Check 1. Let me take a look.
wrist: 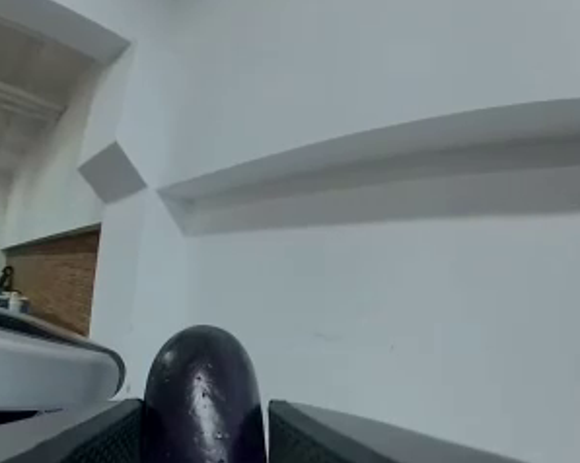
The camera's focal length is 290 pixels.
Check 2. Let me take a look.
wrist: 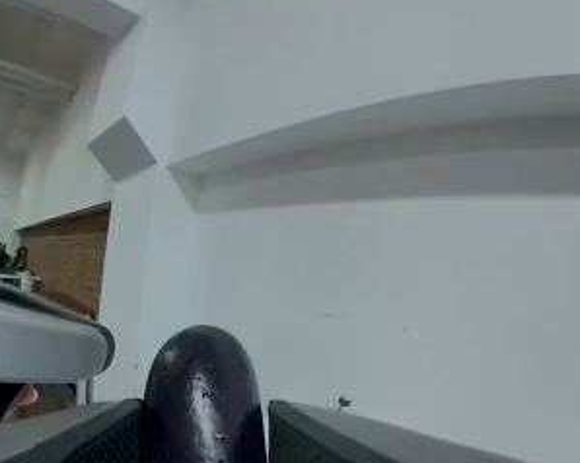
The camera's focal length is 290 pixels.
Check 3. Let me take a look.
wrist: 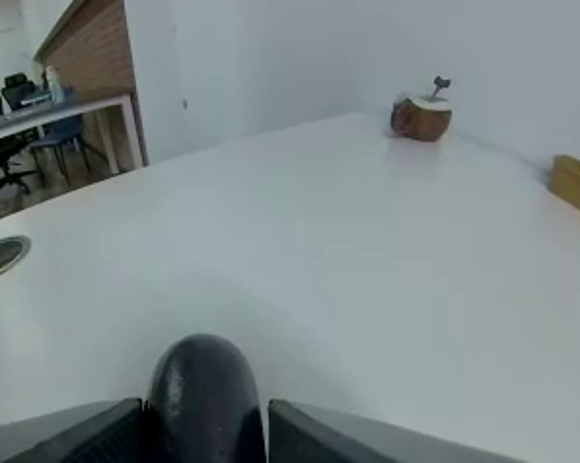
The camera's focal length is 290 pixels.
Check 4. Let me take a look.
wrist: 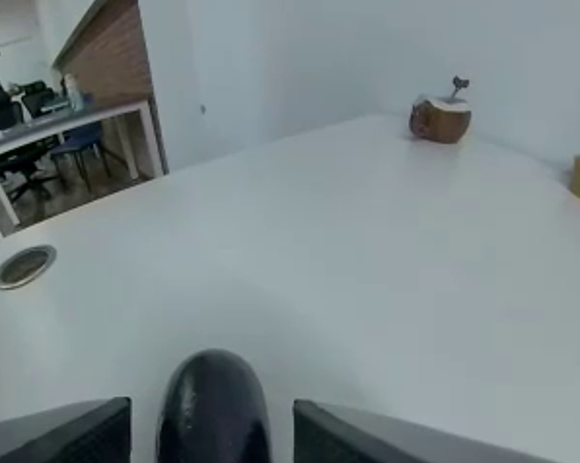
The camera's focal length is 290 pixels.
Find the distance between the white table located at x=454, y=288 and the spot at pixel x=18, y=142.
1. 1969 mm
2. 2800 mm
1

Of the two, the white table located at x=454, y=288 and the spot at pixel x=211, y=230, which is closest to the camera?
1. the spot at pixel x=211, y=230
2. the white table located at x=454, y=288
2

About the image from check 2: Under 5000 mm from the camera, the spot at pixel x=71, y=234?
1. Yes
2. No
1

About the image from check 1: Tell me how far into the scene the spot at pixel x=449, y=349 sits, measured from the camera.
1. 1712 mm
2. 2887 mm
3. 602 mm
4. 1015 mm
3

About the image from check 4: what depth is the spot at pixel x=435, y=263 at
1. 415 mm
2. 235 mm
2

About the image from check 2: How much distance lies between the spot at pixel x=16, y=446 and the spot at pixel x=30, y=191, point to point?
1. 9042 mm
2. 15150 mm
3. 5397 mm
3

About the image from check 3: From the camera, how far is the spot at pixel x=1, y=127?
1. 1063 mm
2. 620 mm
1

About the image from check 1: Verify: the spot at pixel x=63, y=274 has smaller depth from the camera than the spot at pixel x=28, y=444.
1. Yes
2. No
2

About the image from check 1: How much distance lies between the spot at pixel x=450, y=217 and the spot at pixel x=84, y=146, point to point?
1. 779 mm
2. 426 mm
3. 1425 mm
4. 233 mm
3

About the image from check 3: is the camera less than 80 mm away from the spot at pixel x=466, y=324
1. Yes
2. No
2

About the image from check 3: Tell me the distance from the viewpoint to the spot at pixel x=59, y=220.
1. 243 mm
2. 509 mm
1

